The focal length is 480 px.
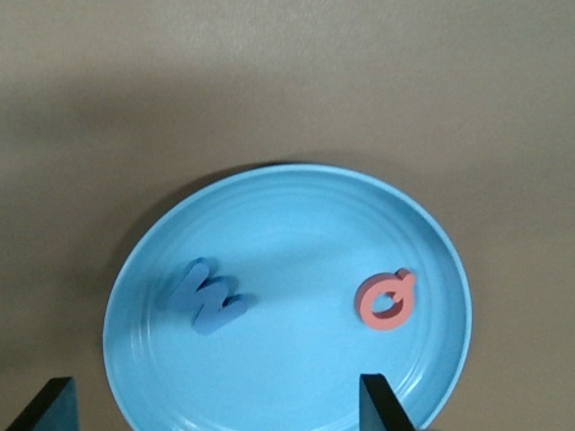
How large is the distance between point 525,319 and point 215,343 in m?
0.191

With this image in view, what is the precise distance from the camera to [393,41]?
24.4 cm

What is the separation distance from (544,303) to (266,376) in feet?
0.578

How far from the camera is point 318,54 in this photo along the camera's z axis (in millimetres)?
240

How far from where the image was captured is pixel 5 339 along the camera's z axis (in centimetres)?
25.7

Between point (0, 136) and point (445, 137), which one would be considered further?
point (445, 137)

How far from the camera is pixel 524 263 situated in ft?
0.969

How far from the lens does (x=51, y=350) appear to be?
0.263 meters

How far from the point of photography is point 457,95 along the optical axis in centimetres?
25.8

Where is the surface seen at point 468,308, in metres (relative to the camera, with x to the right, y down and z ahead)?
(0.097, 0.050, 0.265)

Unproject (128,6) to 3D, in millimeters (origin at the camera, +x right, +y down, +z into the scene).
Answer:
(-75, -99, 219)

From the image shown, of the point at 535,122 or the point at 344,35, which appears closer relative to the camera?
the point at 344,35

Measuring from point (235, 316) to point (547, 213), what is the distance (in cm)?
18.9

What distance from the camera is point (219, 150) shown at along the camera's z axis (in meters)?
0.246

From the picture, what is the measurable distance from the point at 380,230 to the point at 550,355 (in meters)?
0.152

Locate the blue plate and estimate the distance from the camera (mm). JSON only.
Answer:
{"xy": [287, 404], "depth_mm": 292}

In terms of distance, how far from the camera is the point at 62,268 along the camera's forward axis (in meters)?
0.250

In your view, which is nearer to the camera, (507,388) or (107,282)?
(107,282)
